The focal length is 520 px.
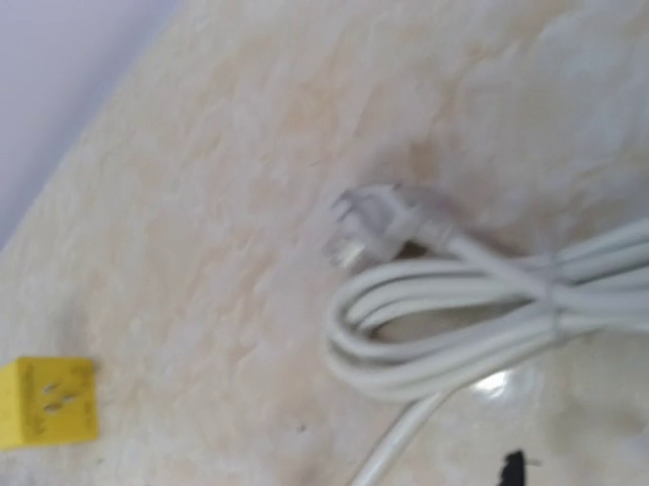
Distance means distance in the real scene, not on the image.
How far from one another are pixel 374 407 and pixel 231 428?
0.294 ft

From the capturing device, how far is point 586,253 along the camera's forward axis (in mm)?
166

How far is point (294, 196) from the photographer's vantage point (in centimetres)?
26.5

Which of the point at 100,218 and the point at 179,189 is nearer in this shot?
the point at 179,189

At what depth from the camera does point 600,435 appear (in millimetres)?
162

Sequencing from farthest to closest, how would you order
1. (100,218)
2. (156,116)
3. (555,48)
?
(100,218) > (156,116) > (555,48)

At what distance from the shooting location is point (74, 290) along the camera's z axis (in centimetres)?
39.1

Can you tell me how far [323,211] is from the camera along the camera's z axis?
25.2 centimetres

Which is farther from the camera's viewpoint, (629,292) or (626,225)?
(626,225)

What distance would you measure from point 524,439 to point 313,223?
13.8cm

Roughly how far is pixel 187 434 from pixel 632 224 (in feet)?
0.825

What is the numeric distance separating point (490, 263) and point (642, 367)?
0.065 metres

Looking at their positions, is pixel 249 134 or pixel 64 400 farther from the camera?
pixel 64 400

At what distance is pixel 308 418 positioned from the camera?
23.7 centimetres

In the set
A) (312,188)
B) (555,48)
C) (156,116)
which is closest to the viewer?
(555,48)

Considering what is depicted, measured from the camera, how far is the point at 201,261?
0.301 meters

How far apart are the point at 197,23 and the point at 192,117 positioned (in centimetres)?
7.7

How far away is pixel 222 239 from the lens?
292mm

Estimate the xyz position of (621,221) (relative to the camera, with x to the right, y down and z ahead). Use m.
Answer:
(0.108, -0.008, 0.169)

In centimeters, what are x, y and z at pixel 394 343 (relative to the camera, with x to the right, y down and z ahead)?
(3.1, 4.2, 21.1)

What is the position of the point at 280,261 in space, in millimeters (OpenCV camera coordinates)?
(-20, 9, 264)

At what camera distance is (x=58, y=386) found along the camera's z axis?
32.9cm

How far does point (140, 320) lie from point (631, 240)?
28.5 centimetres
